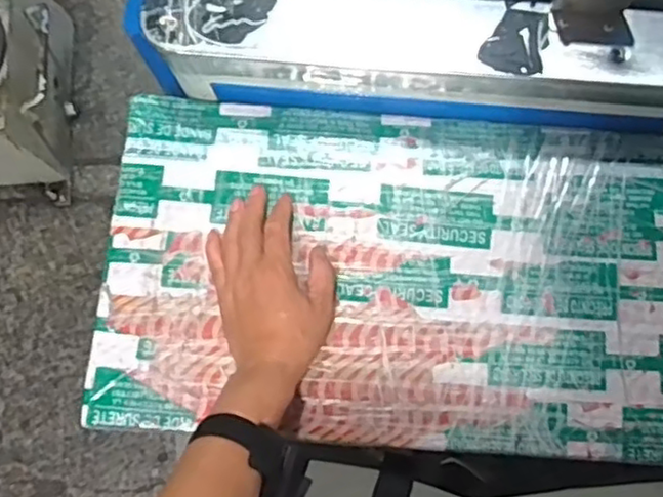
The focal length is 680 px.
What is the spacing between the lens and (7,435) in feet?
4.357

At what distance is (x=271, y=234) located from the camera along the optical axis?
61.5cm

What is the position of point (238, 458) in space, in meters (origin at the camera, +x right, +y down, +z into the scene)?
(-0.066, 0.153, 0.500)

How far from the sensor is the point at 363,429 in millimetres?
605

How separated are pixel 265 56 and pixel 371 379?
11.98 inches

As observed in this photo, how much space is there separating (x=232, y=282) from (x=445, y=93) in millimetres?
264

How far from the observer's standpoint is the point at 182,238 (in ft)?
2.154

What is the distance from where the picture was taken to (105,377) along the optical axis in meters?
0.633

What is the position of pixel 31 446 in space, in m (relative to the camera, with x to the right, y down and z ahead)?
(-0.551, 0.370, 1.319)

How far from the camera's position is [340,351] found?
62.2 cm

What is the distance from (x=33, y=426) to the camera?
1328 mm

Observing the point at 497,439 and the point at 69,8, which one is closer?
the point at 497,439

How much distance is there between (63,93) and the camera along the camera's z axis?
1436mm

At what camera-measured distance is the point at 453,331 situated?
24.32 inches

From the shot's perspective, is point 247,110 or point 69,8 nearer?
point 247,110

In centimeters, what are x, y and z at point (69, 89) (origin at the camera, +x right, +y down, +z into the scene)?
(-52.4, -32.0, 145.6)

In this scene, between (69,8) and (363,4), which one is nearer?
(363,4)

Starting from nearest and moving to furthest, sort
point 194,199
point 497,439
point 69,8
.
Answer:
point 497,439 → point 194,199 → point 69,8

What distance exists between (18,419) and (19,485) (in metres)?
0.119

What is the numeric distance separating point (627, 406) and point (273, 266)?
0.342 m

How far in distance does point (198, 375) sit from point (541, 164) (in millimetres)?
381

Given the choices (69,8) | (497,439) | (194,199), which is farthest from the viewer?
(69,8)

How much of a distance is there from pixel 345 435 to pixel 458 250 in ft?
0.653
